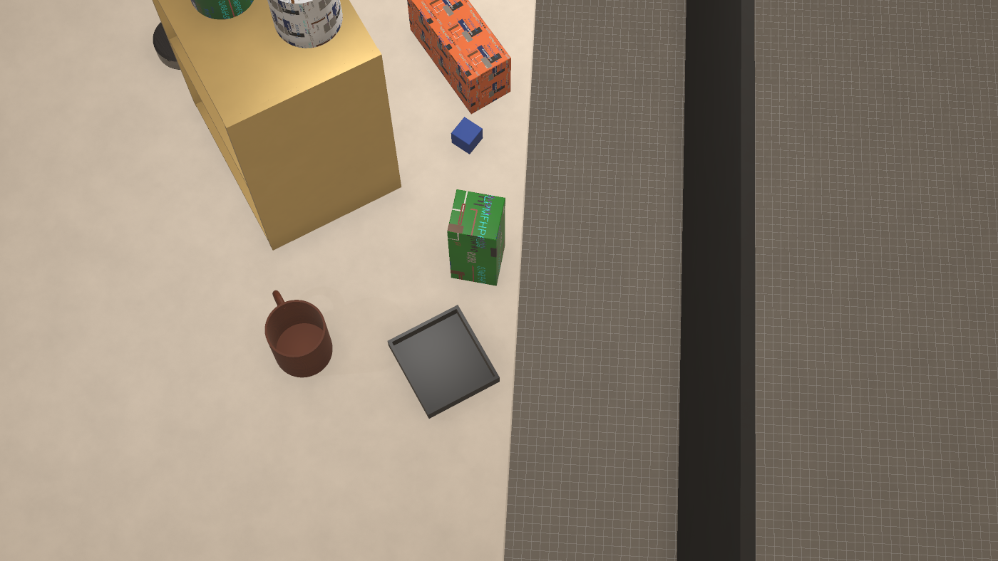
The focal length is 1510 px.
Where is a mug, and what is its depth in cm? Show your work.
Location: (298, 337)
Edge pixels: (286, 301), (310, 376)
Size in the image = sqrt((310 - 286)^2 + (376 - 301)^2) = 79 px
Real size: about 11.3 cm
Distance from the camera = focal length * real size / size in the image = 1510 * 11.3 / 79 = 216.0 cm
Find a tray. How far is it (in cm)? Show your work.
Location: (443, 361)
Edge pixels: (407, 380), (479, 341)
Size in the image = sqrt((479 - 407)^2 + (380 - 341)^2) = 82 px
Real size: about 11.8 cm
Distance from the camera = focal length * real size / size in the image = 1510 * 11.8 / 82 = 217.3 cm
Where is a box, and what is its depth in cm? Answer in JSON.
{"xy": [462, 50], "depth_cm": 225.5}
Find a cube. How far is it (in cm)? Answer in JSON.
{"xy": [467, 135], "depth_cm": 228.7}
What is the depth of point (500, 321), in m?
2.22
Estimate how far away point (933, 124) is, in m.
3.06
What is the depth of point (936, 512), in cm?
278.1
